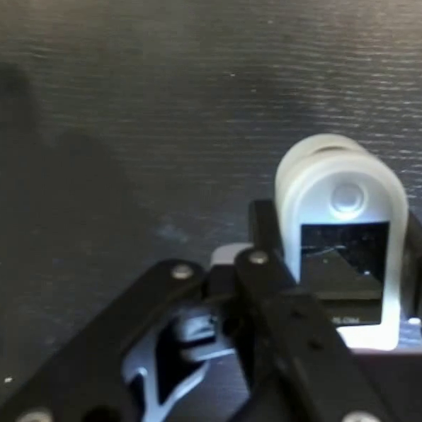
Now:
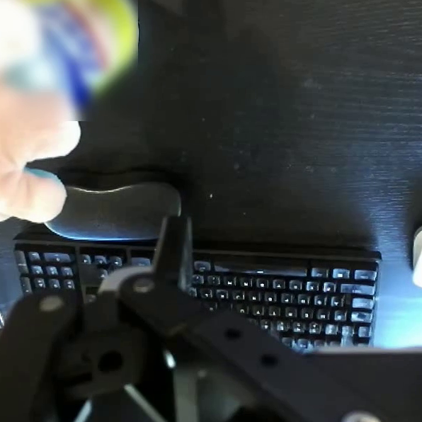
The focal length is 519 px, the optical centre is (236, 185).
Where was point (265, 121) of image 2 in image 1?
[96, 279]
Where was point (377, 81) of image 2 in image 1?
hidden
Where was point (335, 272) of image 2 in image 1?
out of view
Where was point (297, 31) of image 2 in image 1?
[152, 150]
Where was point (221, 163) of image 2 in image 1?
[25, 333]
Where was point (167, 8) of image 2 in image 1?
out of view
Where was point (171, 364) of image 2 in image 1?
on the gripper
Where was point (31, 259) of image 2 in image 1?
out of view
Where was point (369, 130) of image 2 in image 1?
hidden
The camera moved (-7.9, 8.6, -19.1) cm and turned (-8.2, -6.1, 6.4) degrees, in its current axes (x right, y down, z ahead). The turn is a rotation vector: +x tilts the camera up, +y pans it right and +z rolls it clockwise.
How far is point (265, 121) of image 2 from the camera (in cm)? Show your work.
Same point in image 1: (96, 279)
Lens distortion: small
With the camera's turn undone = (96, 279) rotated by (8.2, 6.1, -6.4) degrees = (162, 214)
Parallax in x = 162 - 265 = -103 px
Pixels from centre = 162 - 236 = -74 px
Depth = (focal length * move right - pixels from centre * move ahead) / parallax = (519 * (-7.9) - (-74) * (-19.1)) / (-103) = (-4100.1 - 1413.4) / (-103) = -5513.5 / (-103) = 53.5 cm
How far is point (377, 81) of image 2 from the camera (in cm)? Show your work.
Same point in image 1: hidden, so can't triangulate
Depth by eye ≈ 50.3 cm
